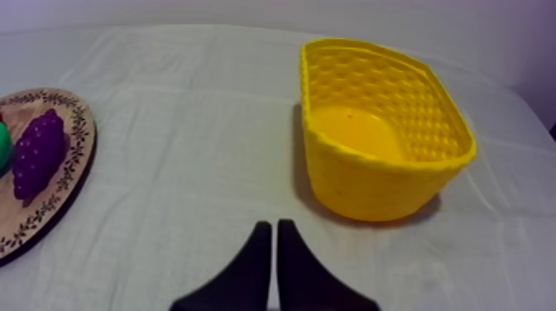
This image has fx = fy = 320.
<question>How far away does the surface at (x=323, y=27) sit from the point where this was shot, in millimeters? Number only.</question>
<answer>615</answer>
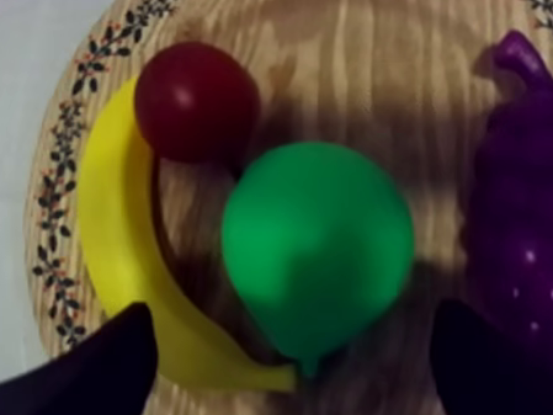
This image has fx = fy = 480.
<question>How far away does the surface at (x=206, y=243) sit from the point where this was shot, in millimeters? Number only.</question>
<answer>212</answer>
